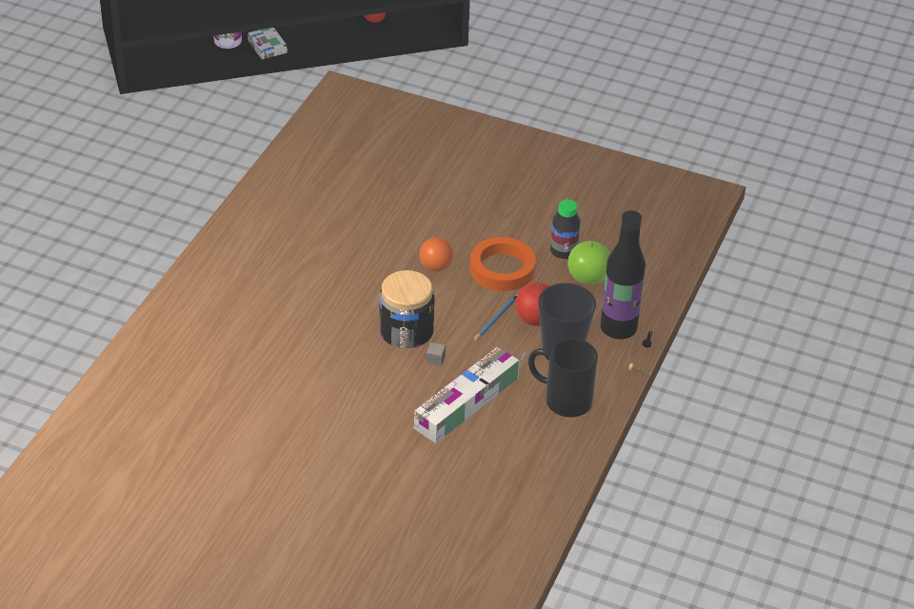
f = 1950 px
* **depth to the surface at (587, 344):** 2.97 meters
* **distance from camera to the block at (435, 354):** 3.05 meters
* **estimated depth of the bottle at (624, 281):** 3.04 meters
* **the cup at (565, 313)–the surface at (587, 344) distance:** 0.13 meters
